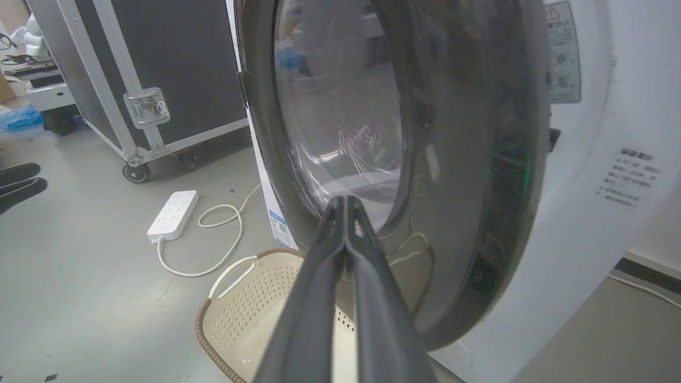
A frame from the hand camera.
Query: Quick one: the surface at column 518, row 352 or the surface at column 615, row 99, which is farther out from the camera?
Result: The surface at column 518, row 352.
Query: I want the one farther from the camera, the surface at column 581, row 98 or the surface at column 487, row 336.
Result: The surface at column 487, row 336.
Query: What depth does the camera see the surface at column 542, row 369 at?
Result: Approx. 0.497 metres.
